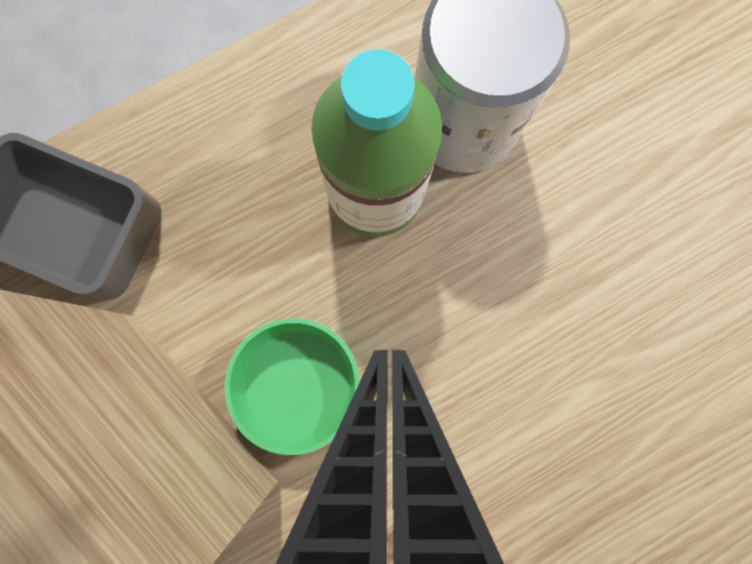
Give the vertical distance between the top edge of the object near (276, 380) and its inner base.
Approximately 24 millimeters
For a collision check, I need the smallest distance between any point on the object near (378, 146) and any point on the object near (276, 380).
Approximately 65 millimeters
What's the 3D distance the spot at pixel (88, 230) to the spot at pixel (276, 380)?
Approximately 156 millimeters
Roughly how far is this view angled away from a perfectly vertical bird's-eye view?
Approximately 8 deg
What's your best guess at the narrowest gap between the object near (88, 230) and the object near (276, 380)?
Approximately 88 millimeters
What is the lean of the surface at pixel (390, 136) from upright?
Approximately 32 deg
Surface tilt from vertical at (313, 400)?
Approximately 90 deg
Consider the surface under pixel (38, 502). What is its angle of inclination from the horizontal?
Approximately 0 deg
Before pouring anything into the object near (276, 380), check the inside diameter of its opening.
Approximately 74 millimeters
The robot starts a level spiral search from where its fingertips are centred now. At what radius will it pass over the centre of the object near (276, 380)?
Approximately 52 millimeters
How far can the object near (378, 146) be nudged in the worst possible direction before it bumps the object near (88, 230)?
Approximately 110 millimeters
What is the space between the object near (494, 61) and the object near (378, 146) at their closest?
Approximately 7 millimeters
